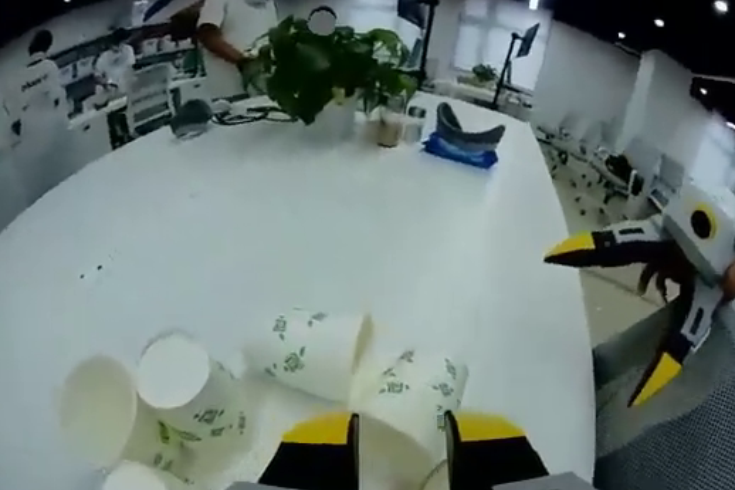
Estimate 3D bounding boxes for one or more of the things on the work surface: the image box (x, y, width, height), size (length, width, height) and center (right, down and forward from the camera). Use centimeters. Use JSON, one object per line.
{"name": "white paper cup", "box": [138, 332, 115, 117], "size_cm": [6.1, 5.1, 8.7], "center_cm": [-11.1, 10.2, 15.1]}
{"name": "white paper cup", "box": [244, 308, 128, 95], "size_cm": [7.9, 4.8, 7.4], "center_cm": [-4.5, 8.2, 19.8]}

